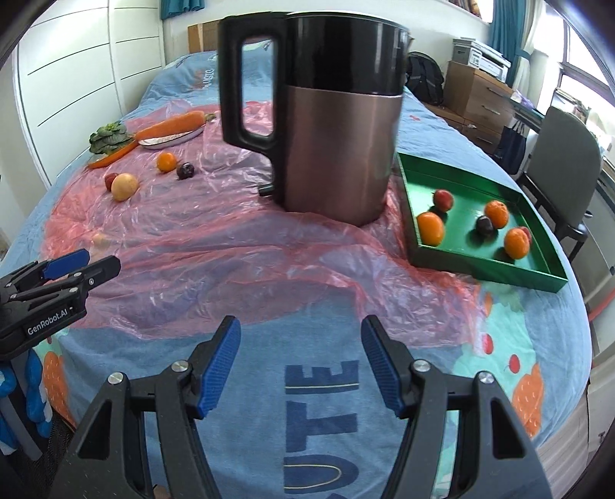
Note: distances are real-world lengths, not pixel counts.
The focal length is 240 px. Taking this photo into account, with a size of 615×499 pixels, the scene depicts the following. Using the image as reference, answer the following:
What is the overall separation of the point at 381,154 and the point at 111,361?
1.111 ft

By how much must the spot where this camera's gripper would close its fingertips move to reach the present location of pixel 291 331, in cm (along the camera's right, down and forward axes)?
(-0.8, 2.5, 5.9)

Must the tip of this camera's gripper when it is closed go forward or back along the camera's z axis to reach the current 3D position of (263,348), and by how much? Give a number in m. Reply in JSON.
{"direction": "forward", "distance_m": 0.051}

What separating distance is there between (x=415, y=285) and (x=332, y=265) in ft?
0.28

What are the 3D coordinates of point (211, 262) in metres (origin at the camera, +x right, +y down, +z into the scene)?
(-0.089, 0.005, 0.226)

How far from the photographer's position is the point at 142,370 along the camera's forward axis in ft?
0.52

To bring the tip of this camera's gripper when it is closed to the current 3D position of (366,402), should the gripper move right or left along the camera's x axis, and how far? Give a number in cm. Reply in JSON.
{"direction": "right", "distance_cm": 5.0}

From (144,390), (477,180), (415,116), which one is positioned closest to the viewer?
(144,390)

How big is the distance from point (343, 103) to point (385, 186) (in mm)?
125

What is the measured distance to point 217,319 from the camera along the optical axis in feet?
0.64

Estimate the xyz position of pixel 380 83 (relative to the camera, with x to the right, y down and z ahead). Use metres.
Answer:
(0.069, -0.150, 0.153)

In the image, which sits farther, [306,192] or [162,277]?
[306,192]

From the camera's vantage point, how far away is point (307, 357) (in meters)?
0.18

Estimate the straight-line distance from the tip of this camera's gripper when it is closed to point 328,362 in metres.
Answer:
0.07

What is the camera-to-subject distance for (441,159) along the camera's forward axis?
0.40 meters

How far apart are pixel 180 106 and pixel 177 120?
0.666ft

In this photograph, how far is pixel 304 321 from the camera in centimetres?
19.3

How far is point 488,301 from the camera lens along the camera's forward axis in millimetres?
198

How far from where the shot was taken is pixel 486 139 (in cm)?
120.2

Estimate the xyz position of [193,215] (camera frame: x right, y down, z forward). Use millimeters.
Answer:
(-137, -54, 277)

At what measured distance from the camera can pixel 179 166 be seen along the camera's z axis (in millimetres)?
328

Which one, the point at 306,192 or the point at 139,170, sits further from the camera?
the point at 139,170

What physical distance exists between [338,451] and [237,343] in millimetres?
123

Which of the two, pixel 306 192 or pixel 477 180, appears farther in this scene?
pixel 477 180

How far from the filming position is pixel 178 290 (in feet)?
0.68

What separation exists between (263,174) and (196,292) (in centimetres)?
20.3

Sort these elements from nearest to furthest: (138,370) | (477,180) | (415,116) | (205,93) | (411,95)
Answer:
(138,370) < (477,180) < (415,116) < (205,93) < (411,95)
